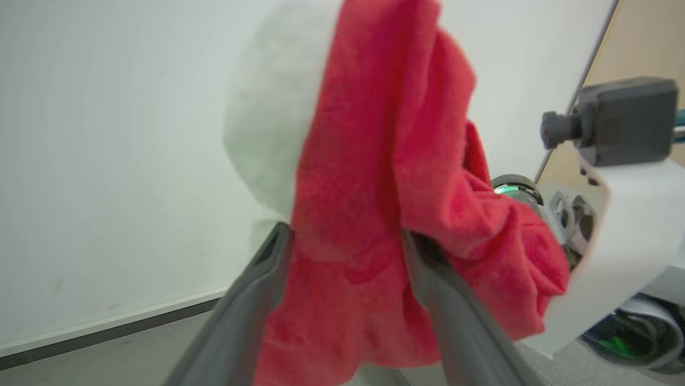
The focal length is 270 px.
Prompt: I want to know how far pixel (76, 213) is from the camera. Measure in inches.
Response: The camera is 19.2 inches from pixel (76, 213).

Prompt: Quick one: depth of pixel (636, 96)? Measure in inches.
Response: The depth is 3.8 inches.

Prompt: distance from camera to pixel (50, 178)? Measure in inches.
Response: It's 17.6 inches away.

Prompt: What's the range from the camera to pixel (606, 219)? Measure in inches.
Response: Depth: 3.8 inches.

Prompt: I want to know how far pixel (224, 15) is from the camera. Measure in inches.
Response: I'd estimate 19.6 inches.

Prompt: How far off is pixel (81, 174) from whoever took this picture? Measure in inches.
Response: Looks like 18.6 inches.

